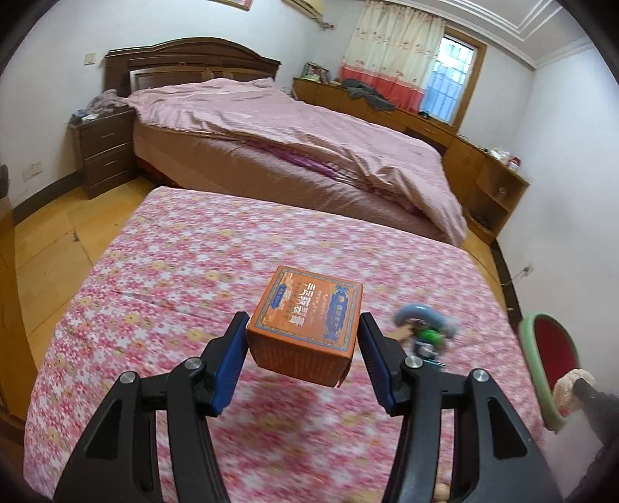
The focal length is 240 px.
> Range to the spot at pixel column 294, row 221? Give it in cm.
32.1cm
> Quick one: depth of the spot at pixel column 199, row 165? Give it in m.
0.947m
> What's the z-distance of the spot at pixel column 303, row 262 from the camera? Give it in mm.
266mm
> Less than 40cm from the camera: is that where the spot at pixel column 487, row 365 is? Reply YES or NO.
YES
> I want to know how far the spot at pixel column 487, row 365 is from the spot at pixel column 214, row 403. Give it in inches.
11.6in
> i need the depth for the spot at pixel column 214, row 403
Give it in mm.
62mm
